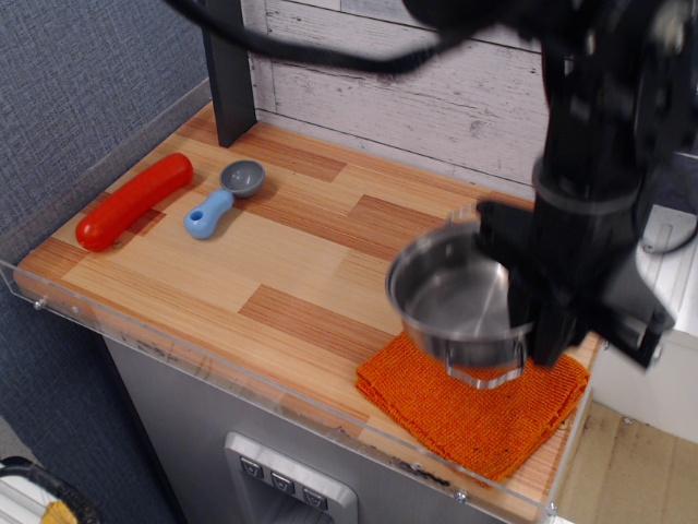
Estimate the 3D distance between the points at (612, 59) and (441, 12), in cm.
6.3
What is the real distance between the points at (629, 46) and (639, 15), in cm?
0.9
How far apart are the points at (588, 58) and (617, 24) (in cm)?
1.1
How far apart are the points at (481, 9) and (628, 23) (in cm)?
5.4
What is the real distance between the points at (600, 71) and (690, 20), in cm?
3.5
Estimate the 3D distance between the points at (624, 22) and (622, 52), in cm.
1.0
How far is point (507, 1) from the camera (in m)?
0.15
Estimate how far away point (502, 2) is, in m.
0.15
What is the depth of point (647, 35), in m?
0.19
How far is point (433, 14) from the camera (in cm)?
16.7
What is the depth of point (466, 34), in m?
0.16
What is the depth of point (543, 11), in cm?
17.1
